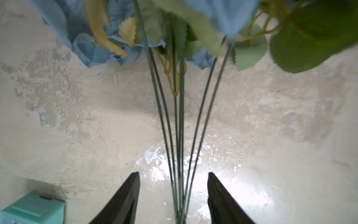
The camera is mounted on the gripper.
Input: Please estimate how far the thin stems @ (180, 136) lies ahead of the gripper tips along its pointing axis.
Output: approx. 5.4 cm
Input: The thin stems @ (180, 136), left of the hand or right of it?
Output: right
